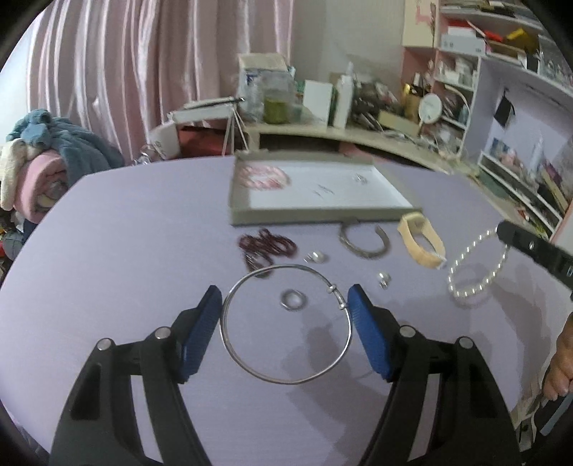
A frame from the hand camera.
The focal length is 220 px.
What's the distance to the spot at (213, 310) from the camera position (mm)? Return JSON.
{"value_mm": 99}
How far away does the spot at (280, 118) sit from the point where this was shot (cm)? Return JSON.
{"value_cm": 73.9}
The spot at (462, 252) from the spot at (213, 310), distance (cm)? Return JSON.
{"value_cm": 36.7}
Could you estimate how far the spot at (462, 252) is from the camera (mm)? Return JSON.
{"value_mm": 272}
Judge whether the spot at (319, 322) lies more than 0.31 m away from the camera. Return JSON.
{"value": false}
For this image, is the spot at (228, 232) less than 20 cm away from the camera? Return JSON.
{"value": false}
